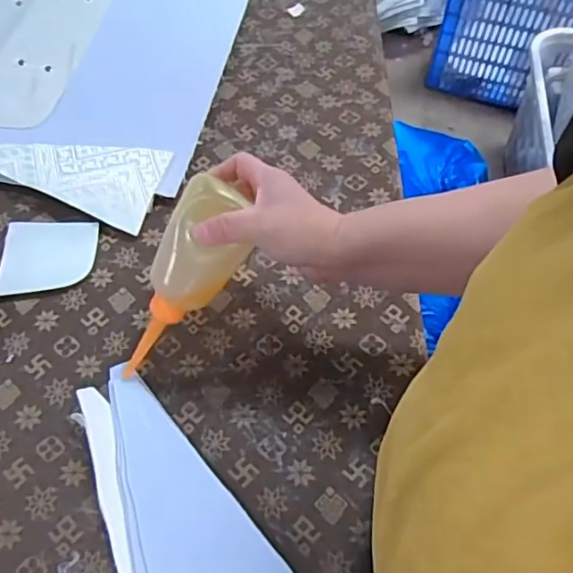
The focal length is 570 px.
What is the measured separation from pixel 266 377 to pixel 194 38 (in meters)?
0.539

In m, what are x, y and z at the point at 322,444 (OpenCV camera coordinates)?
(0.030, 0.132, 0.477)

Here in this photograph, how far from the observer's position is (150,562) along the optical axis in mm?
427

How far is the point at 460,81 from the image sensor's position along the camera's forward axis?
166.4 centimetres

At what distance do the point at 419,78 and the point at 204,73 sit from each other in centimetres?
111.7

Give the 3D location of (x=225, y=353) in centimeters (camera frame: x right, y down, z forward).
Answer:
(-5.6, 6.2, 51.8)

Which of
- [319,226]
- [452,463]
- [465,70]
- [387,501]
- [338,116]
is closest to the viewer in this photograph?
[452,463]

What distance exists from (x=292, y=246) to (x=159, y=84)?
1.722 feet

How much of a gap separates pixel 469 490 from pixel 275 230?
270mm

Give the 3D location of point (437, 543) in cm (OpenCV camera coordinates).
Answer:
(4.9, 8.4, 18.7)

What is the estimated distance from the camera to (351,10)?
2.412 feet

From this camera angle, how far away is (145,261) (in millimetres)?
566

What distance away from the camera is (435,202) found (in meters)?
0.417

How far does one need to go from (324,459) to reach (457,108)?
4.866 feet

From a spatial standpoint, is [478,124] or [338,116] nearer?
[338,116]

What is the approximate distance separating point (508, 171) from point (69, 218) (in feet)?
4.158

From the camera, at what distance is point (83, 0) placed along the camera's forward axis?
71.9 centimetres

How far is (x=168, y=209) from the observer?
592 mm

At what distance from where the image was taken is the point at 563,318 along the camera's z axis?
0.637 ft

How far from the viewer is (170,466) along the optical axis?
46.1cm

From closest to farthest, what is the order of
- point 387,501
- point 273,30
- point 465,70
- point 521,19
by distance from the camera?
1. point 387,501
2. point 273,30
3. point 521,19
4. point 465,70

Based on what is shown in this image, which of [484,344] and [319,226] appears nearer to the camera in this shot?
[484,344]

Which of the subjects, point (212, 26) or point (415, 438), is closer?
point (415, 438)
